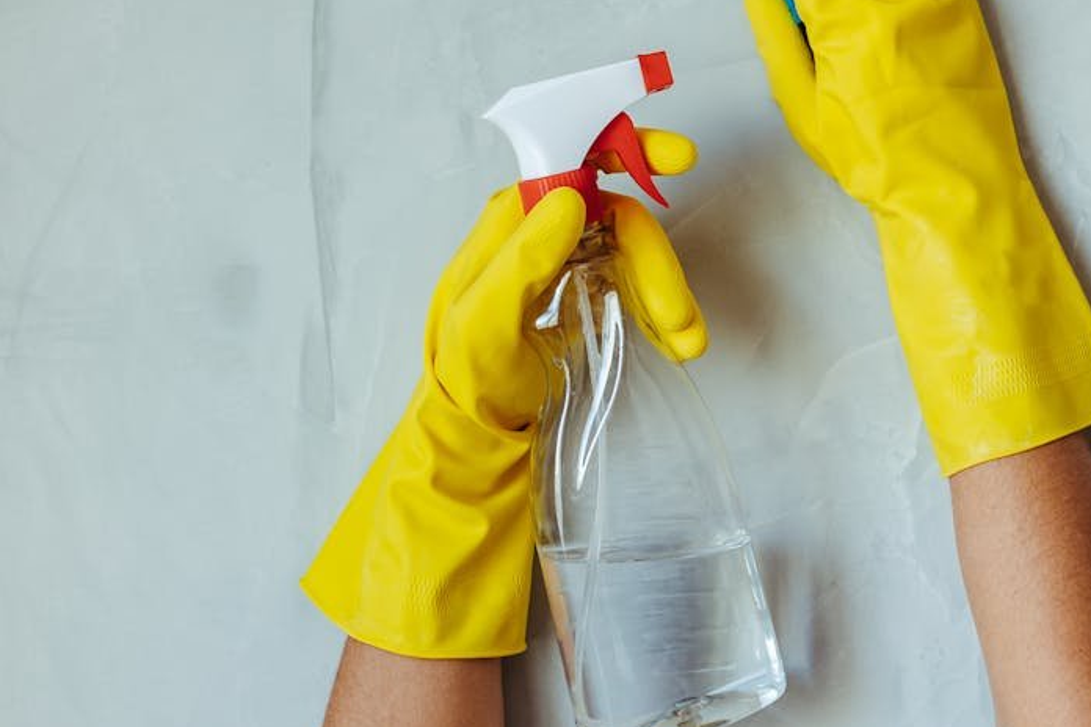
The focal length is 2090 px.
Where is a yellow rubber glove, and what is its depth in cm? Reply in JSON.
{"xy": [920, 149], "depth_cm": 86.7}
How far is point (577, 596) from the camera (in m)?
0.851
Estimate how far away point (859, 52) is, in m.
0.865
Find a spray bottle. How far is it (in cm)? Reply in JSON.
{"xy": [629, 461], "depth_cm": 85.6}
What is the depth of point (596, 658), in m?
0.846
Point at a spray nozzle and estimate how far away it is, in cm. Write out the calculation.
Position in the image: (580, 129)
Edges: (519, 160), (671, 79)
Size in the image = √((671 - 519)² + (160 - 79)²) = 172 px
True size ≈ 6.6 cm
Depth = focal length · true size / size in the image = 2090 · 6.6 / 172 = 80.2 cm
